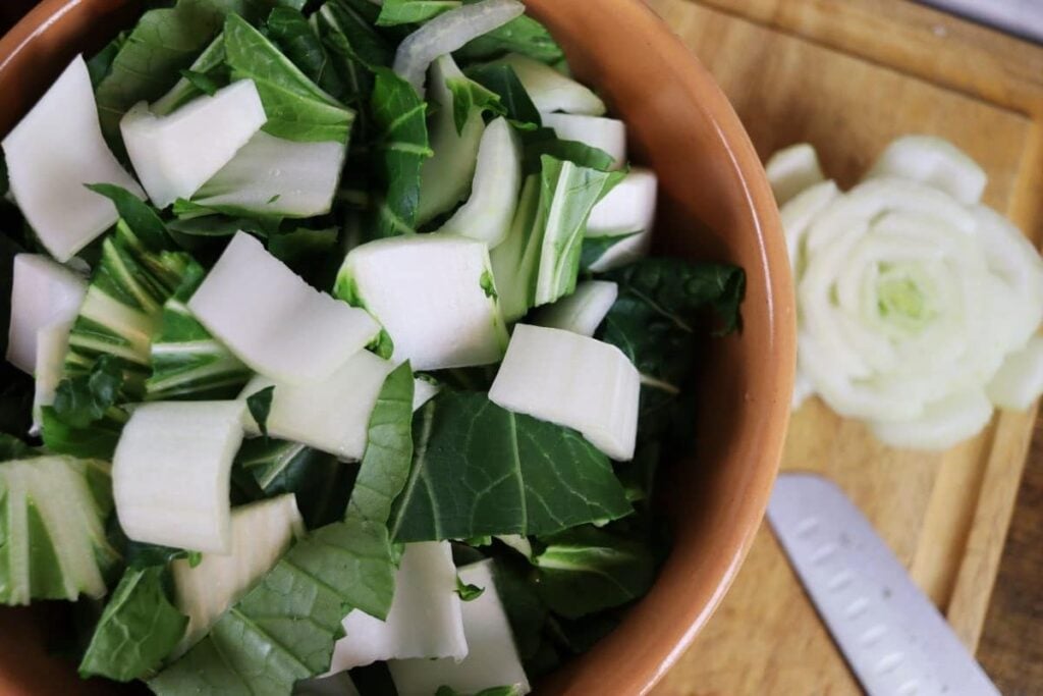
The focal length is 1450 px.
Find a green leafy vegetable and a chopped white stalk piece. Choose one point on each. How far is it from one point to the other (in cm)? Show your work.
Green leafy vegetable: pixel (501, 475), depth ≈ 42.2 cm
Chopped white stalk piece: pixel (276, 315), depth ≈ 40.2 cm
Offset in the image plane ≈ 7.7 cm
Depth offset = 42.2 − 40.2 = 2.0 cm
Total distance = √(offset in the image plane² + depth offset²) = √(7.7² + 2.0²) = 8.0 cm
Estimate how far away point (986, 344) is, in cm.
55.4
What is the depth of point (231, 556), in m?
0.405
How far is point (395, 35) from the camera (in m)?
0.456
